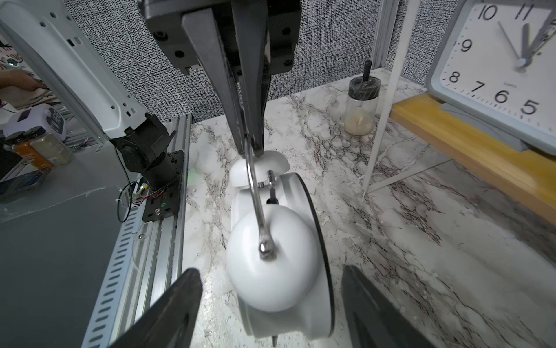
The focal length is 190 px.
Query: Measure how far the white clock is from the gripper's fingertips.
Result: ~273 millimeters
